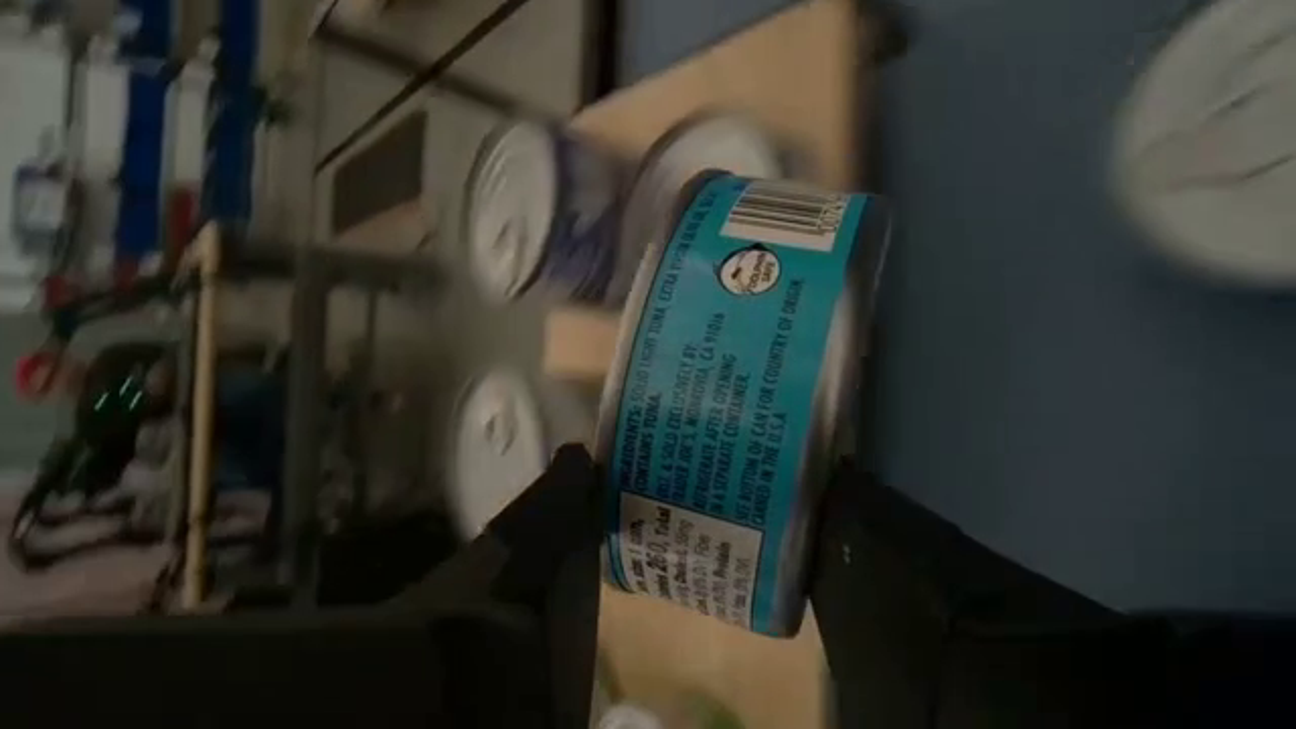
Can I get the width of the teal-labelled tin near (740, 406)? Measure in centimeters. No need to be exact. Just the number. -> 3
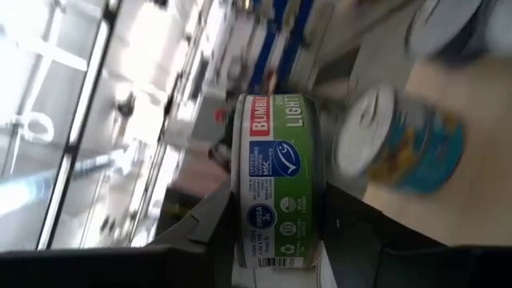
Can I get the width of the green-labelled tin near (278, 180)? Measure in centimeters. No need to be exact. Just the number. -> 3
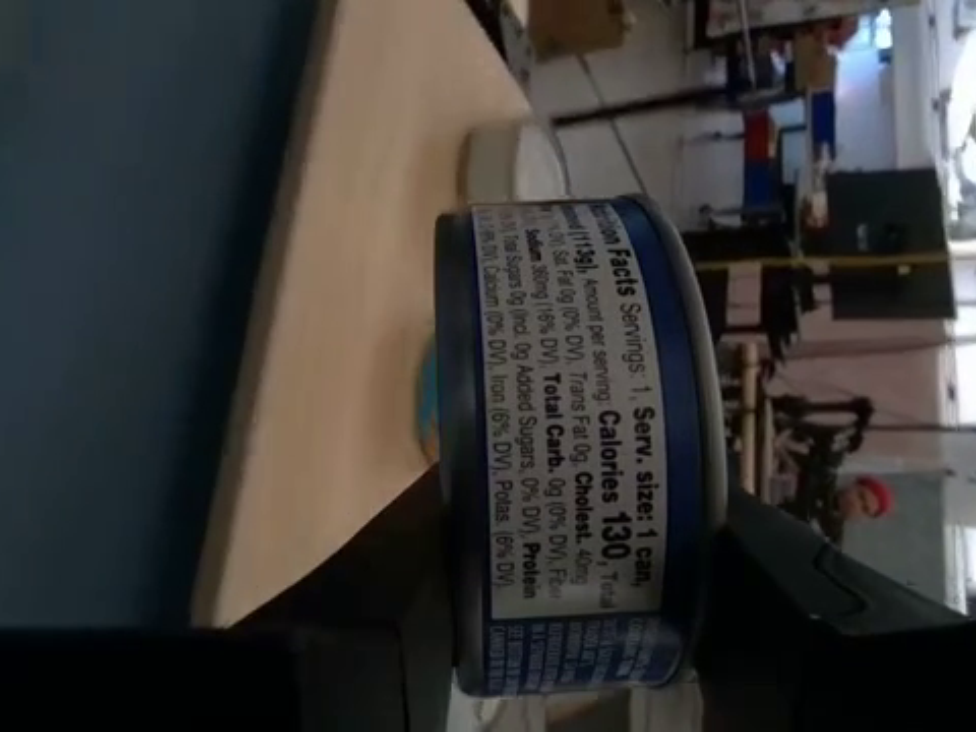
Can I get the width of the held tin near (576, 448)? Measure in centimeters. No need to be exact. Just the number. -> 4
